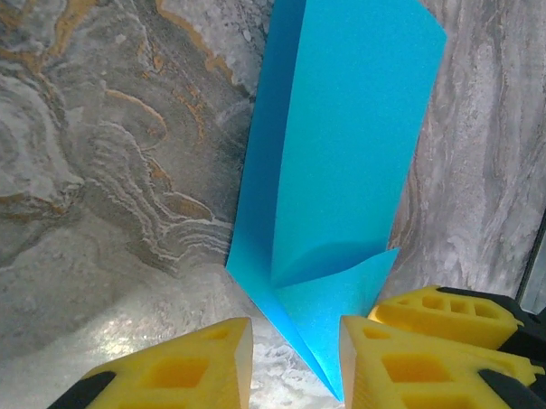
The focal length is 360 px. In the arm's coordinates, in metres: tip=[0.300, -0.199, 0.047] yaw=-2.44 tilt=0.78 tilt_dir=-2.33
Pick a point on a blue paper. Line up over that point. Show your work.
Blue paper: at (353, 52)
Going straight down, the gripper lands at: (223, 284)
Error right in the picture ≈ 0.052 m
Error up in the picture ≈ 0.070 m
Picture right, in the arm's axes = (cos(yaw), sin(yaw)) = (cos(-2.44), sin(-2.44)) = (-0.764, -0.645)
Picture up, in the arm's axes = (-sin(yaw), cos(yaw)) = (0.645, -0.764)
Move = error right × picture right + error up × picture up = 0.052 × (-0.764, -0.645) + 0.070 × (0.645, -0.764) = (0.005, -0.087) m
Target = tip + move = (0.300, -0.199) + (0.005, -0.087) = (0.305, -0.286) m
Length of the move = √(0.005² + (-0.087)²) = 0.087 m
Already lined up (within 0.02 m)? 0.087 ≥ 0.02, so no
